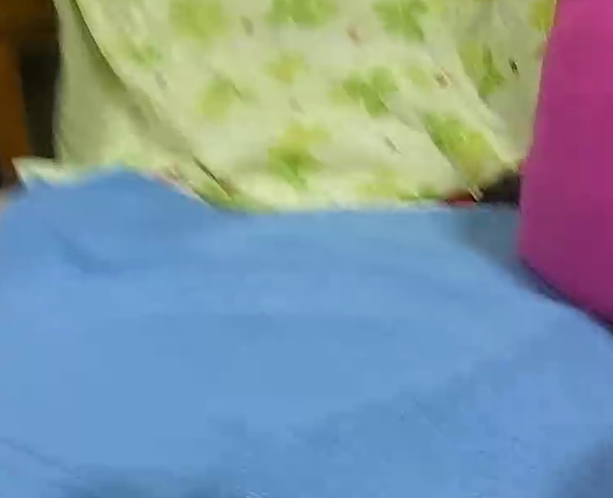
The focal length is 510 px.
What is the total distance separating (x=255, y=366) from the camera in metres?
0.33

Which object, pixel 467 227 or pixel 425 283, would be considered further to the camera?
pixel 467 227

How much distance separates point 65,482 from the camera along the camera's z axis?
242mm

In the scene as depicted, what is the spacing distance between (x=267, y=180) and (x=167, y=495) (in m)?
0.64

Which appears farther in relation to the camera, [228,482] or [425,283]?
[425,283]

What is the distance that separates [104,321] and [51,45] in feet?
2.90

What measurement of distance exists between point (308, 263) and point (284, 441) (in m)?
0.25

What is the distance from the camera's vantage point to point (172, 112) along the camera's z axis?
33.52 inches

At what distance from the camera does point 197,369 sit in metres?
0.34

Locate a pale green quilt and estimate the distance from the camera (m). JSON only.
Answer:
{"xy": [310, 3], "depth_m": 0.887}

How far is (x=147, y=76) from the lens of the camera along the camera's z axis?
2.802 feet

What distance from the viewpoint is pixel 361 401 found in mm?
279

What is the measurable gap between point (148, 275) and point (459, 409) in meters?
0.36

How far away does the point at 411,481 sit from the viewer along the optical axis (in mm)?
222

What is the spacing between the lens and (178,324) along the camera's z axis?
0.40 meters

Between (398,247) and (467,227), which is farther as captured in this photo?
(467,227)

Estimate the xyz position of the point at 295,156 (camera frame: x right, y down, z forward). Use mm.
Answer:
(-18, -152, 821)

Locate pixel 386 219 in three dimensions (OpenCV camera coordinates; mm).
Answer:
(95, -37, 616)
